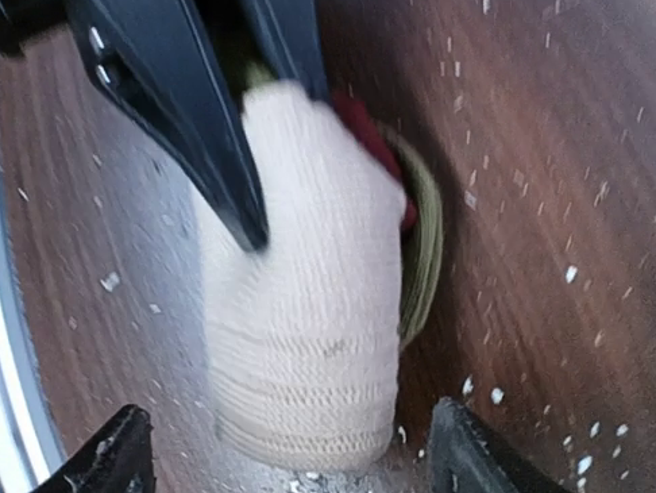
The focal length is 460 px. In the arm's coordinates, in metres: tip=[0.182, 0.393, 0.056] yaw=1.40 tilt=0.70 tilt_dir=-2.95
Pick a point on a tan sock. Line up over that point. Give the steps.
Tan sock: pixel (300, 312)
Spot straight below the gripper: (291, 430)
Offset right in the image ≈ 0.004 m
Offset up in the image ≈ 0.027 m
Image right, in the arm's axes = (cos(yaw), sin(yaw)) = (cos(1.40), sin(1.40)) = (0.170, 0.985)
Image up, in the arm's axes = (-sin(yaw), cos(yaw)) = (-0.985, 0.170)
Move = offset right · image right + offset up · image up = 0.004 · (0.170, 0.985) + 0.027 · (-0.985, 0.170) = (-0.026, 0.009) m
Goal = tip + move = (0.182, 0.393) + (-0.026, 0.009) = (0.156, 0.402) m
Length of the move = √((-0.026)² + 0.009²) = 0.028 m
Lined up to begin with (within 0.02 m)? 0.028 ≥ 0.02, so no
